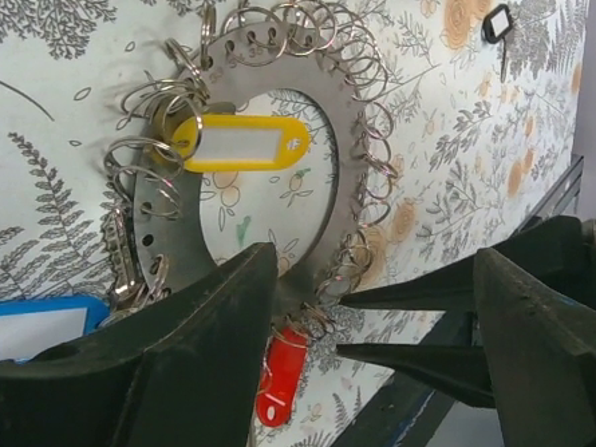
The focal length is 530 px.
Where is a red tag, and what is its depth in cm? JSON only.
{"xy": [285, 358], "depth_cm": 24.8}
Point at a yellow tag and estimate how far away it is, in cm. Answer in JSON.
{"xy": [237, 143], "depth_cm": 17.9}
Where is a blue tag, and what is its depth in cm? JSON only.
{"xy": [3, 331], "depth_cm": 14.8}
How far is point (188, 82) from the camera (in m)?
0.182
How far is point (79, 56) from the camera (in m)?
0.151
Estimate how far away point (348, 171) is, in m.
0.276
